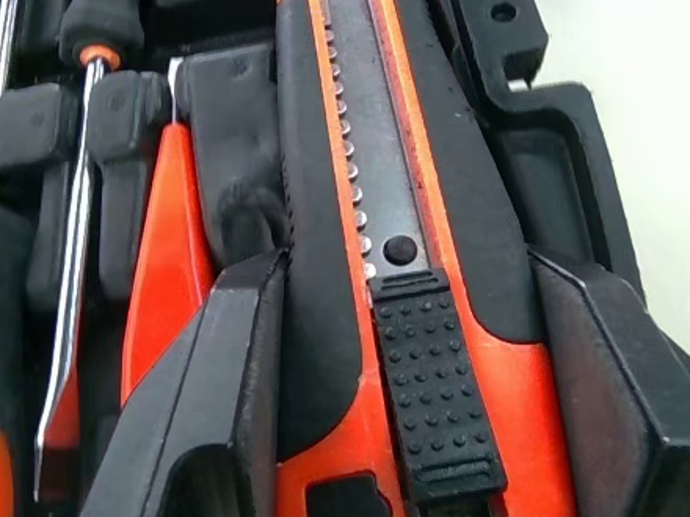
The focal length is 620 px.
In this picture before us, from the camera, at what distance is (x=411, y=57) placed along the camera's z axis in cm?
12.2

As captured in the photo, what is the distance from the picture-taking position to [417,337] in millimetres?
94

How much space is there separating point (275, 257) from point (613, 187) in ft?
0.184

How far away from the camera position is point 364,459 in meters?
0.087

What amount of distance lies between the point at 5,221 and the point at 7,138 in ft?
0.063

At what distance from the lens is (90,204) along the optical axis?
0.123 m

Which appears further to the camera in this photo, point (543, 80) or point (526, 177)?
point (543, 80)

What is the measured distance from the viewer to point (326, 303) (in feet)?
0.323

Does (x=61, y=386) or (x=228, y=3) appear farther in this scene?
(x=228, y=3)

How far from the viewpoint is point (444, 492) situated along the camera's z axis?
8.3 cm

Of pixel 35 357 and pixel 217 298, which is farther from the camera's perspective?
pixel 35 357

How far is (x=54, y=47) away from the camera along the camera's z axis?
147 millimetres

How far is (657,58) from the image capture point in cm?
14.1

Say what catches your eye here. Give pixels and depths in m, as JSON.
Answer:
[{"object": "orange-black utility knife", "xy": [386, 251], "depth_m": 0.103}]

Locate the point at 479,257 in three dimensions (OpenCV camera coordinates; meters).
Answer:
(0.022, 0.000, 0.100)

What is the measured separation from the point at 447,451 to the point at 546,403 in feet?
0.053

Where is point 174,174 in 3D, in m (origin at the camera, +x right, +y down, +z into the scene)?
(-0.033, -0.016, 0.119)

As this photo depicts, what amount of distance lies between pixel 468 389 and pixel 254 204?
0.161ft
